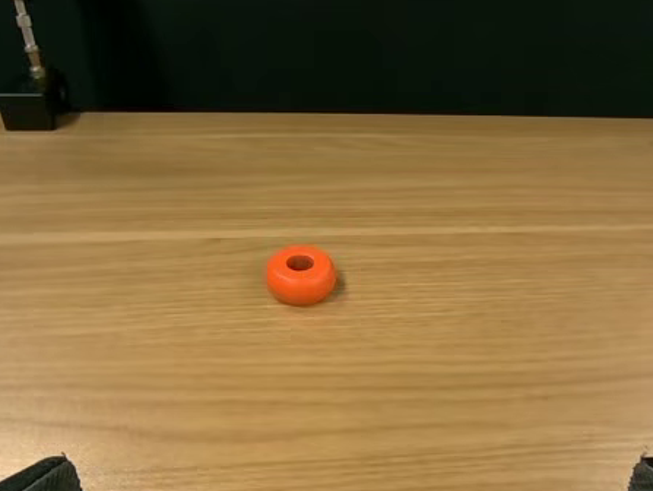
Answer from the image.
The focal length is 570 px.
Prompt: Estimate how far the spot at pixel (237, 221) lies from the spot at pixel (184, 335) in the physical scene. [centimeters]
Response: About 12.5cm

Prompt: Estimate how far the spot at pixel (152, 472) lies from the spot at pixel (224, 82) in the physical scene. [centimeters]
Response: About 55.6cm

Prompt: Estimate how far the spot at pixel (67, 203) lies from the spot at pixel (491, 86) in the physical scene. [centimeters]
Response: About 52.8cm

Prompt: Which is nearer to us in this shot, the spot at pixel (184, 335) or the spot at pixel (67, 203)?
Response: The spot at pixel (184, 335)

Prompt: Tell me how far into the scene the spot at pixel (152, 472) sits, measured from the camera. [centimeters]
Response: About 25.1cm

Prompt: Say the depth of the spot at pixel (224, 82). [centimeters]
Response: About 71.6cm

Prompt: How much distance separates the camera from the spot at pixel (491, 86), in centimeters?
Response: About 73.1cm

